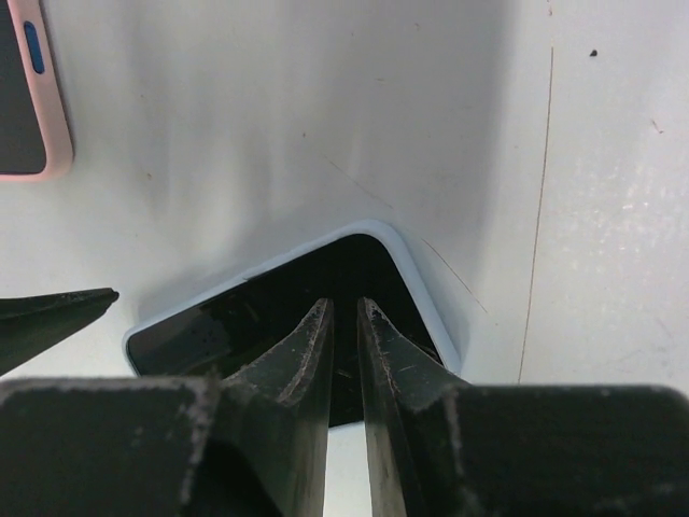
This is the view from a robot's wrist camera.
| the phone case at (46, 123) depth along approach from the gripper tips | 8 cm. |
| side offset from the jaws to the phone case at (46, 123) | Left by 13 cm. |
